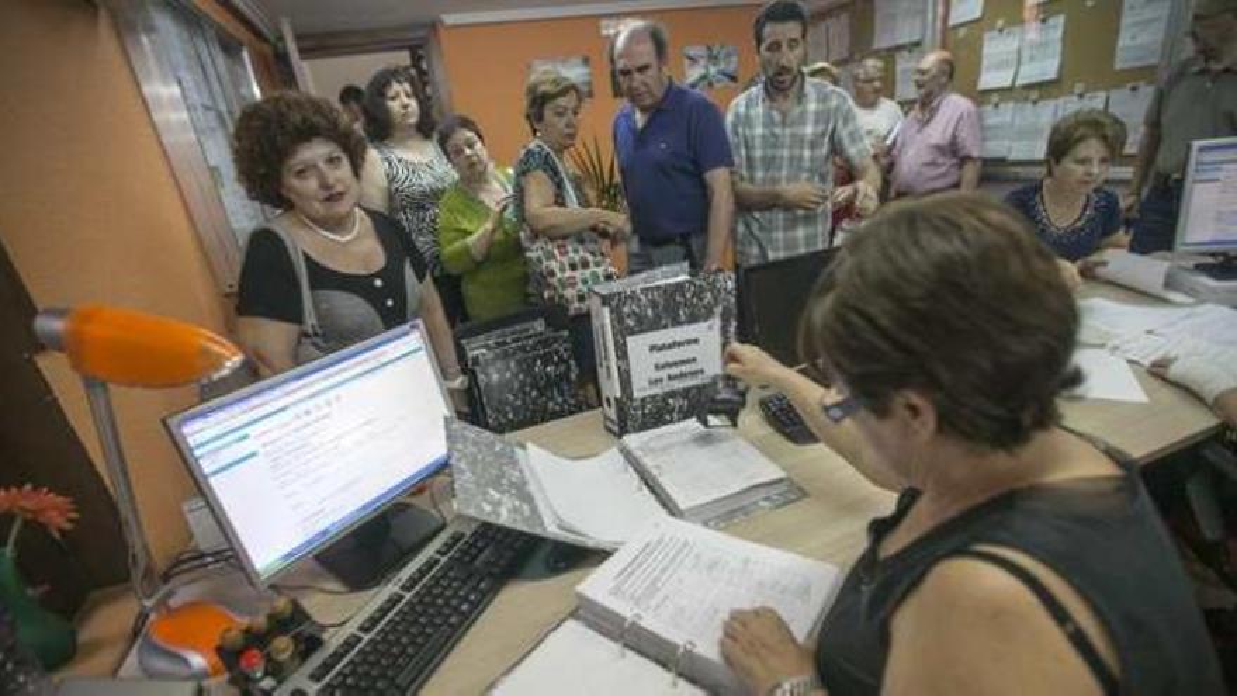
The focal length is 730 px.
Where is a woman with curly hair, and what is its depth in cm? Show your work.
Position in the image: (322, 243)
Opposite edges: (271, 97), (353, 342)
Size in pixels = √((353 - 271)² + (342 - 97)²) = 258 px
Actual size ≈ 48.9 cm
Depth = focal length × actual size / size in pixels = 730 × 48.9 / 258 = 138.4 cm
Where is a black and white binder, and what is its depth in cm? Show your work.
Position in the image: (659, 345)
Opposite edges: (619, 435), (690, 274)
Size in pixels = √((690 - 619)² + (435 - 274)²) = 176 px
Actual size ≈ 30.5 cm
Depth = focal length × actual size / size in pixels = 730 × 30.5 / 176 = 126.5 cm
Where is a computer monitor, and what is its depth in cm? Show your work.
Position in the image: (325, 457)
Opposite edges: (215, 516), (443, 395)
Size in pixels = √((443 - 215)² + (516 - 395)²) = 258 px
Actual size ≈ 35.1 cm
Depth = focal length × actual size / size in pixels = 730 × 35.1 / 258 = 99.3 cm
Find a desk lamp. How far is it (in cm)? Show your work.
Position in the image: (132, 366)
Opposite edges: (124, 310), (155, 630)
Size in pixels = √((155 - 124)² + (630 - 310)²) = 321 px
Actual size ≈ 34.0 cm
Depth = focal length × actual size / size in pixels = 730 × 34.0 / 321 = 77.3 cm
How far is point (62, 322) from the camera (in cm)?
76.9
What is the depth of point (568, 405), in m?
1.466
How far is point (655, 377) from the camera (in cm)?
127.9
